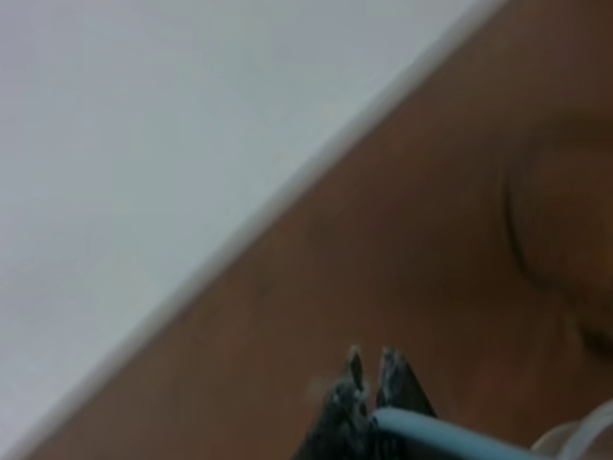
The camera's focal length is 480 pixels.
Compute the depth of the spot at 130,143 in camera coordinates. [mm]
477 mm
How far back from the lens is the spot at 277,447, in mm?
419 mm
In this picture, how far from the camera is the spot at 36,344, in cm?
55.4 cm
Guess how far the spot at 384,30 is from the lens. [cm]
51.6 cm
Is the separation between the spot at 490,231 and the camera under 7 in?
no
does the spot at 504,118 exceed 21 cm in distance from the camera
yes
